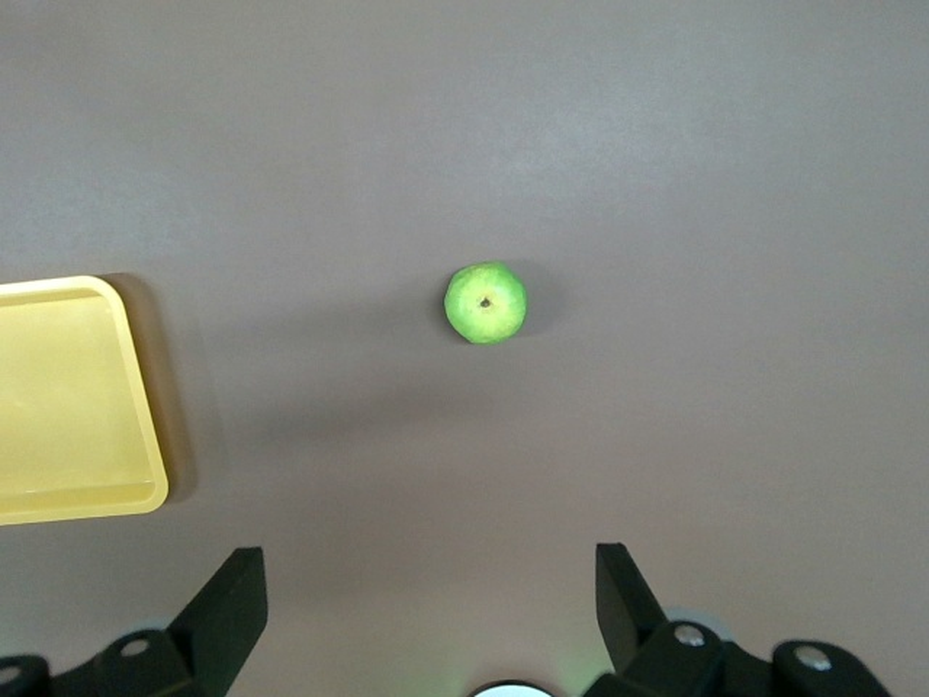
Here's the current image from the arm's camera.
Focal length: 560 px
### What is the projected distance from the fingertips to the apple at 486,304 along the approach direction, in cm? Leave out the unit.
35.1

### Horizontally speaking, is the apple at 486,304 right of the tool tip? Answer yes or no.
Yes.

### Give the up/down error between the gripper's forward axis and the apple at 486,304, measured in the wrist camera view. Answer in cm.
up: 6.1

